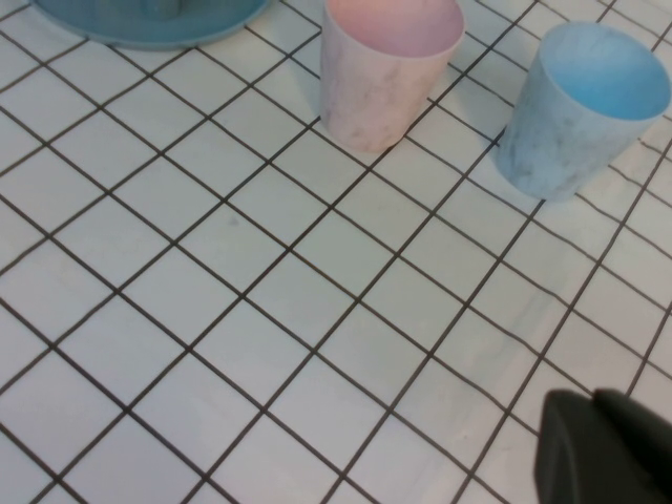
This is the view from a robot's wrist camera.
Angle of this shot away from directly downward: 33°
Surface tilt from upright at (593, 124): 4°
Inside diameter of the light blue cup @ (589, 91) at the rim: 7.4 centimeters
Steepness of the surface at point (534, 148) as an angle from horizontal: 81°
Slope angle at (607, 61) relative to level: 76°
